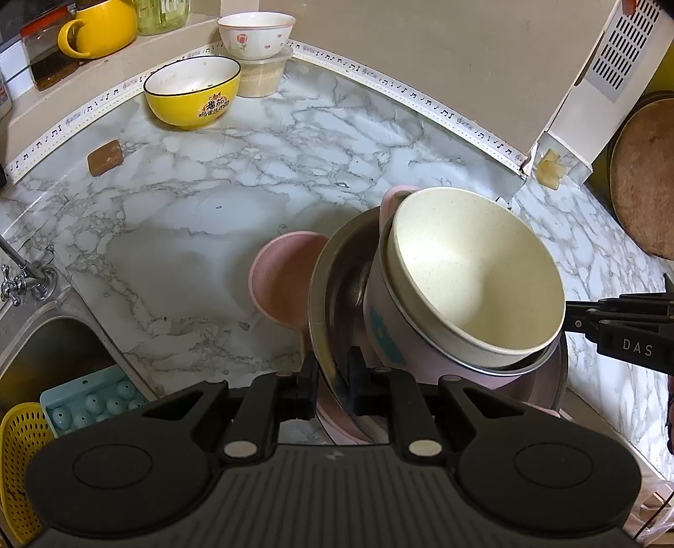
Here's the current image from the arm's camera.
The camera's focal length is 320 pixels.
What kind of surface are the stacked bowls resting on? They are on a white countertop with grey marble-like veins.
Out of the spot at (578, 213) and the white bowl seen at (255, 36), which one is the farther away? Probably the spot at (578, 213).
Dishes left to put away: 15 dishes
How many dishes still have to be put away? There are 15 dishes left to put away.
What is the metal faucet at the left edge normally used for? It is used to run water into the sink for washing things.
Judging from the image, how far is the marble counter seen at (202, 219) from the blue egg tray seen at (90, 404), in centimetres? About 26.1 cm.
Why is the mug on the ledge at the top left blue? It's actually yellow, not blue.
